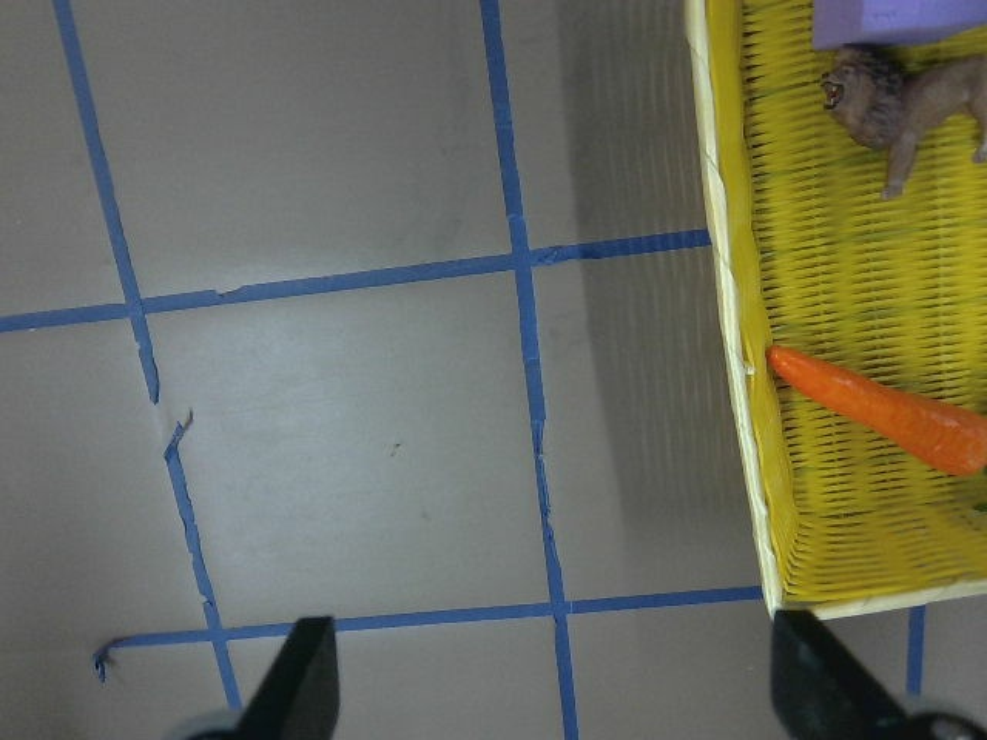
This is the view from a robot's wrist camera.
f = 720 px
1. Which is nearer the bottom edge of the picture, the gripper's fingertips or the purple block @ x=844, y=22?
The gripper's fingertips.
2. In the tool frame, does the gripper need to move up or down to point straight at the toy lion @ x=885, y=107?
Up.
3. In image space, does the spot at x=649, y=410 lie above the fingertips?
Yes.
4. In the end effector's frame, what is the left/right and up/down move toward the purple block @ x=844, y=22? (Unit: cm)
Right 15.2 centimetres and up 20.5 centimetres.
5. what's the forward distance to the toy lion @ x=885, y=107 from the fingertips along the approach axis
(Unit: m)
0.217 metres.
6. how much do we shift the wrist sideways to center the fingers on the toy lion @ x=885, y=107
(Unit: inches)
Right 7.1 inches.
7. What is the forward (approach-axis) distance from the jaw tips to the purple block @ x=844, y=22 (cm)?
20.3 centimetres.
